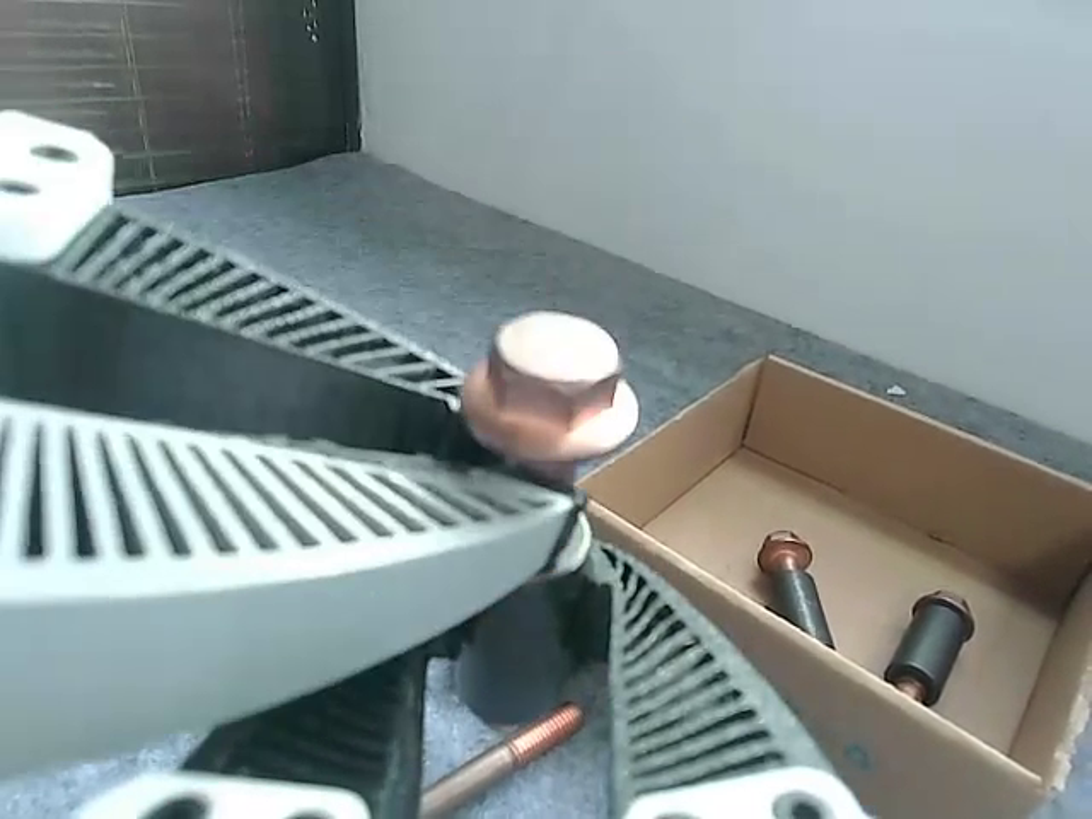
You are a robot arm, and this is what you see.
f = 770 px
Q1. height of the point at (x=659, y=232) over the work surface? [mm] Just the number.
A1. 28

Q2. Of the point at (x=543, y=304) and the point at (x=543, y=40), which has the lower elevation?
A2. point at (x=543, y=304)

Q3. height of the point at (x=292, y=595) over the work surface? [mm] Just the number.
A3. 166

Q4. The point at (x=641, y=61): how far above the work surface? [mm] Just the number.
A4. 136

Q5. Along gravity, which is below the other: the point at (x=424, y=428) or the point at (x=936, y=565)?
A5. point at (x=936, y=565)

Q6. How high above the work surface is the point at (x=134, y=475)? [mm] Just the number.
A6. 173

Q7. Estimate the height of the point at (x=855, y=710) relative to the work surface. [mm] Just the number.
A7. 42

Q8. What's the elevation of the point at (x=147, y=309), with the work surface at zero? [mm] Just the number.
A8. 175

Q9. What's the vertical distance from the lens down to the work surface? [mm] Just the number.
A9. 215

